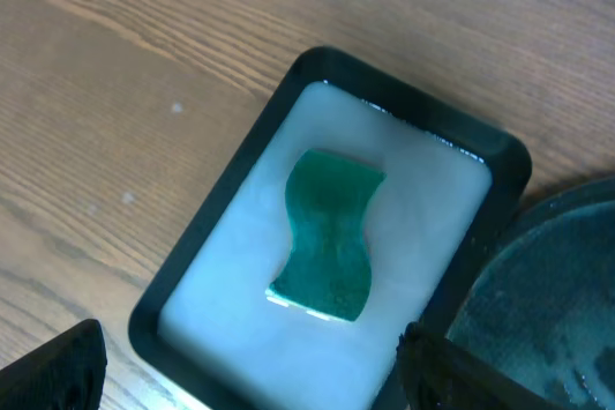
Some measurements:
Query: The small rectangular black tray at pixel (324, 64) won't move. To reach it, does the green sponge go up or down in the image?
Result: up
Query: In which horizontal direction in the image should the gripper be moved to line up with the small rectangular black tray at pixel (324, 64)?
Result: right
Query: Horizontally in the image, which side of the gripper is the green sponge on?
Result: right
Query: Looking at this image, if the gripper moves 4 inches forward, will the fingertips travel beyond the small rectangular black tray at pixel (324, 64)?
Result: No
